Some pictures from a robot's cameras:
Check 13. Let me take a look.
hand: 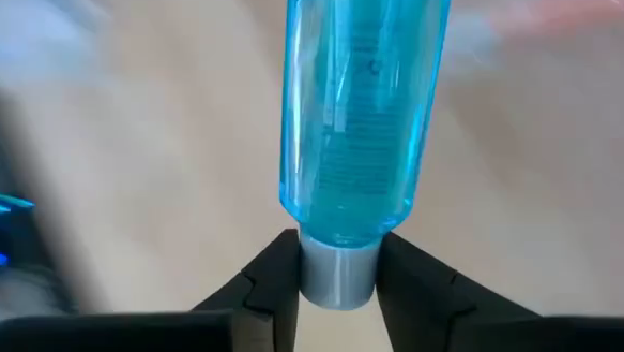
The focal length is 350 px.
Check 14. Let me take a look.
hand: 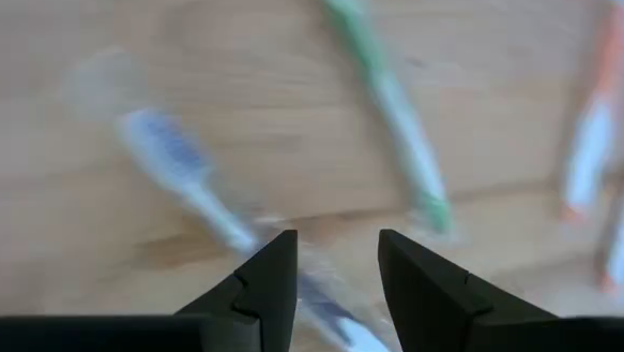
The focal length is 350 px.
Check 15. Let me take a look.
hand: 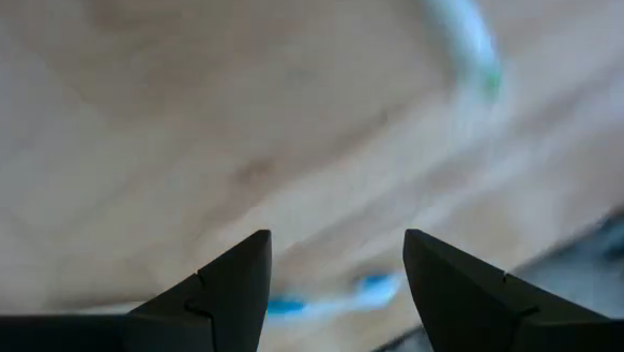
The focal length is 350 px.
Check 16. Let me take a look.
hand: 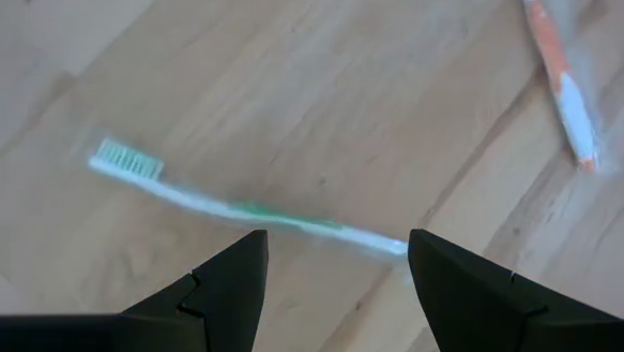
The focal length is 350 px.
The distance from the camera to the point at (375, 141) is 20.9 centimetres.
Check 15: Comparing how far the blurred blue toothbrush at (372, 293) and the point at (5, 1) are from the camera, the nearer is the point at (5, 1).
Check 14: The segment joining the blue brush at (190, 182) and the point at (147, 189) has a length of 1.6 centimetres.
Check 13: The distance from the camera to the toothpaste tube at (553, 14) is 12.9 centimetres.
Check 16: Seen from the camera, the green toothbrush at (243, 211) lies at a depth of 18.9 centimetres.
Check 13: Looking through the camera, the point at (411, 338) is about 7.7 centimetres away.
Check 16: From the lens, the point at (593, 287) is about 25.9 centimetres away.
